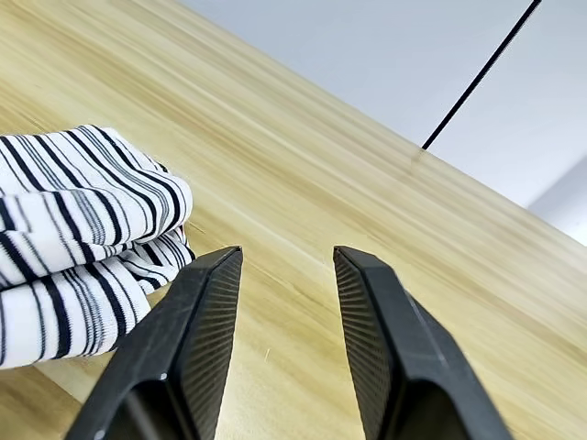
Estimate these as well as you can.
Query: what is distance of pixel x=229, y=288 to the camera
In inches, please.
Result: around 3.2 in
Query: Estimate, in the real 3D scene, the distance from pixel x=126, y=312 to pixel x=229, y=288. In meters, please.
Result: around 0.074 m
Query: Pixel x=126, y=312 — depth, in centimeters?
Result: around 12.7 cm
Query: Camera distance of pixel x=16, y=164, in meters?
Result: around 0.169 m
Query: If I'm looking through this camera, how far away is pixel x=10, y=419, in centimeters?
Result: around 12.1 cm
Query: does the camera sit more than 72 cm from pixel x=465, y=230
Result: nope
